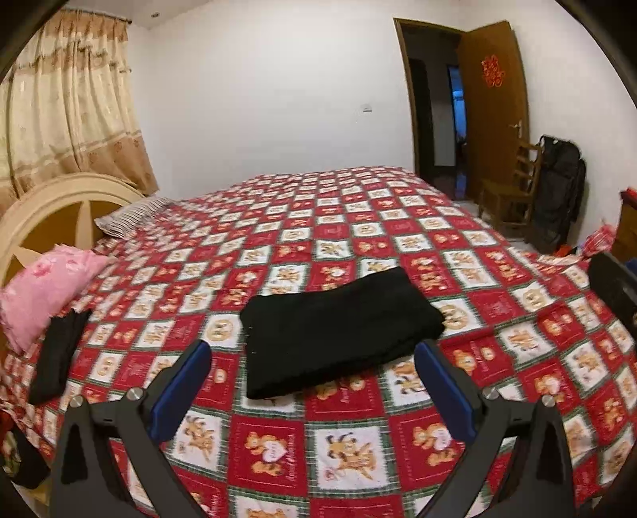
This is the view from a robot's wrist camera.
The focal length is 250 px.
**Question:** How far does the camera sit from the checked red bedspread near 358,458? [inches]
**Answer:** Its depth is about 7.9 in.

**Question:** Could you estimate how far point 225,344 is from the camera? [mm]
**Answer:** Point 225,344 sits about 365 mm away.

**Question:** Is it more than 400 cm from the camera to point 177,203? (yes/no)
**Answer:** No.

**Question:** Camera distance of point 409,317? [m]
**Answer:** Estimated at 0.313 m.

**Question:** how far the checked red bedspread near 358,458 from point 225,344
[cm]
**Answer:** About 26.3 cm, straight-line.

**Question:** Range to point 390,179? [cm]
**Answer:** Somewhere near 98.9 cm.

